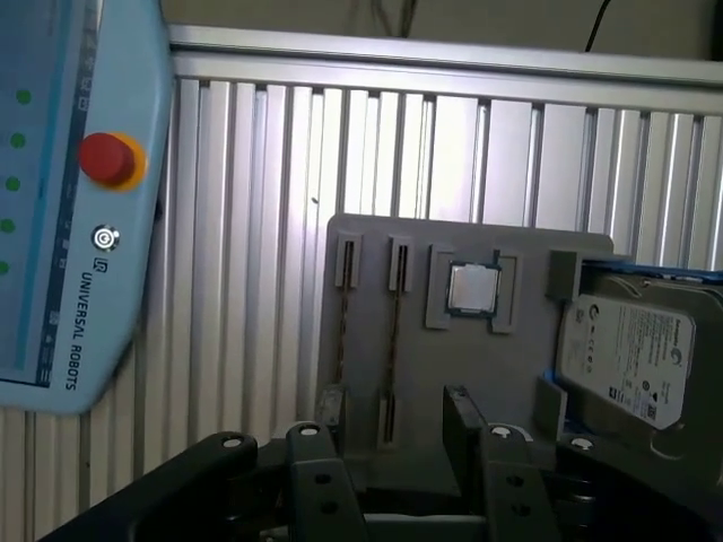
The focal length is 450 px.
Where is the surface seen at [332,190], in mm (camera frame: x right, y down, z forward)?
(-21, -61, 317)

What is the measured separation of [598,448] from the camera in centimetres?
10.6

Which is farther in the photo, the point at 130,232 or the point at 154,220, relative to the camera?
the point at 154,220

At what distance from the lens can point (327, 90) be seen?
1.023 feet

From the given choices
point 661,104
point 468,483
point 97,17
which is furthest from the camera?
point 661,104

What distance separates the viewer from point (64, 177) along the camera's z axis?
282 millimetres

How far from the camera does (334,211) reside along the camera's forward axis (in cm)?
31.8

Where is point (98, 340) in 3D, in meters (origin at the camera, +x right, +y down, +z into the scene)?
(-0.172, 0.042, 0.288)

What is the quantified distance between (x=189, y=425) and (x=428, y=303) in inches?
7.75

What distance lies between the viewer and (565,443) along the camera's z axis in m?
0.11

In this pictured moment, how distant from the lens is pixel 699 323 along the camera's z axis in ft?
0.65

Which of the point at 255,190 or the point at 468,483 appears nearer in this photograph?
the point at 468,483

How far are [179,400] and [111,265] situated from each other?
0.11 metres

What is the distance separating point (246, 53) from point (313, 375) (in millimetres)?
233

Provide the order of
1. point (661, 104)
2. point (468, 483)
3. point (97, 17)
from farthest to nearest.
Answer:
point (661, 104)
point (97, 17)
point (468, 483)

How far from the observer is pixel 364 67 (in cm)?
31.3

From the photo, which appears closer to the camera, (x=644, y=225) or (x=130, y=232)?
(x=130, y=232)

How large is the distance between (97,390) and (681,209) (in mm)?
430

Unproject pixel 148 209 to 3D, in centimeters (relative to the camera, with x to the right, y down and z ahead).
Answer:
(-13.8, -4.3, 28.6)

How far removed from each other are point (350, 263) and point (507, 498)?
0.23m

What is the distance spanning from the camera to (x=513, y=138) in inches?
12.49

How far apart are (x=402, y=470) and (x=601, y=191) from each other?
0.819 ft

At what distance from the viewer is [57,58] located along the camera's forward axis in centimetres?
27.6
